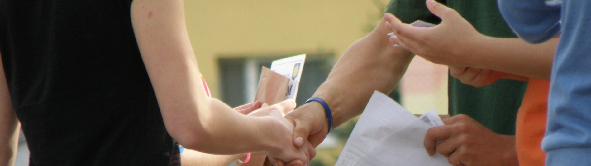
- What depth does the camera see the white paper at (290, 72) at?
- About 1.62 meters
- Need the closer of the blue silicone bracelet and point (26, 35) to the camera.
- Point (26, 35)
- Using depth, how far is the blue silicone bracelet at (326, 109) from the folded paper sheet at (271, 87)?
- About 0.12 meters
- Depth of the folded paper sheet at (271, 87) from the viewer?
- About 1.66 meters
